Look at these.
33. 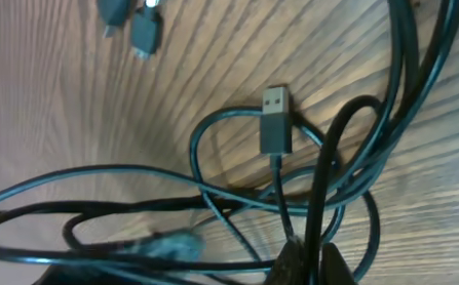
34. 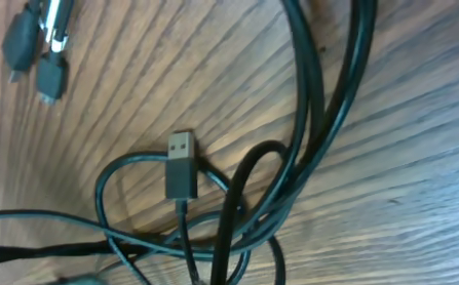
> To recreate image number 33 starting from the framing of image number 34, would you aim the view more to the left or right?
left
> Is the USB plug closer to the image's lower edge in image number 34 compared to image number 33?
yes
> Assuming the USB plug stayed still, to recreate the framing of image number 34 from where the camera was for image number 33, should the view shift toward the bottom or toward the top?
toward the top
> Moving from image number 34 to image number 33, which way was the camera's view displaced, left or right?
left
